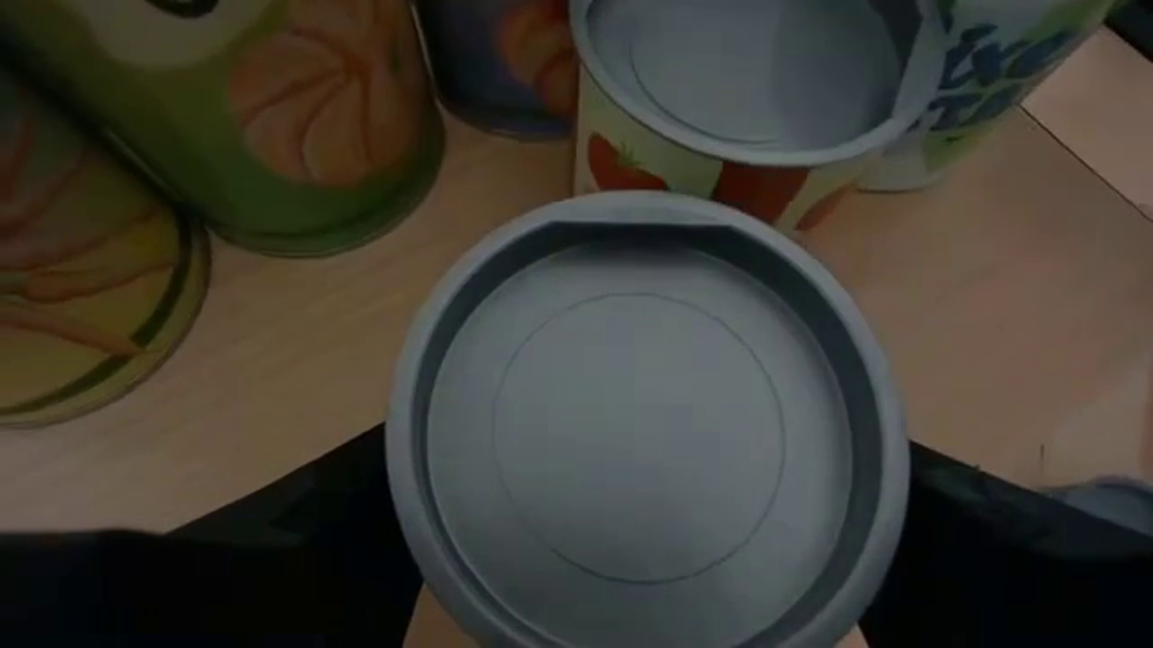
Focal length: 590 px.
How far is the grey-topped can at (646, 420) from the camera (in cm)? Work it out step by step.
Real size ≈ 6.3 cm
Endpoints: (390, 420), (901, 420)
Size in the image = 901 - 390 = 511 px
Depth = focal length * real size / size in the image = 590 * 6.3 / 511 = 7.3 cm
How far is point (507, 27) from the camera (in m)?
0.124
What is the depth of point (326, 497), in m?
0.066
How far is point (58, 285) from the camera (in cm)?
10.4
